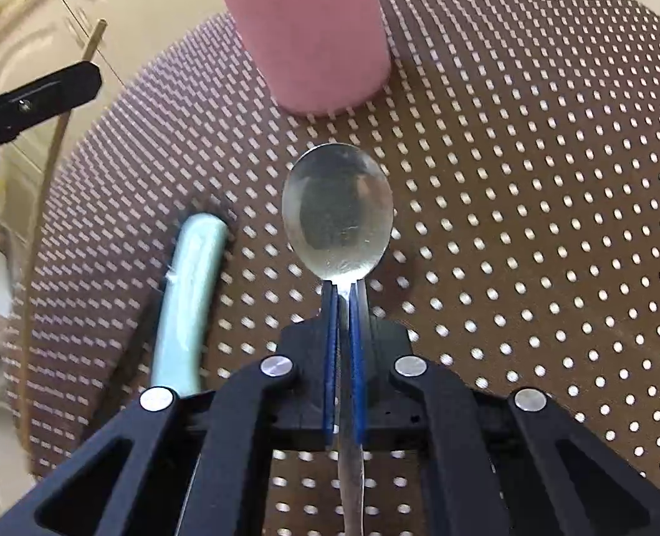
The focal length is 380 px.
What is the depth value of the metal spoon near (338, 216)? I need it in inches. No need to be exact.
5 in
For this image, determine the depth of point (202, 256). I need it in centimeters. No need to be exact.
18 cm
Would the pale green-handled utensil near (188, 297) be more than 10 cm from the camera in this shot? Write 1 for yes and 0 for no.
1
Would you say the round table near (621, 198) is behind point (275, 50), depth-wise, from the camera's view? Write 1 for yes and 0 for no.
0
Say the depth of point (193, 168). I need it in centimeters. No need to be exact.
23 cm
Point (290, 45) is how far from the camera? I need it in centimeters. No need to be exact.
17 cm
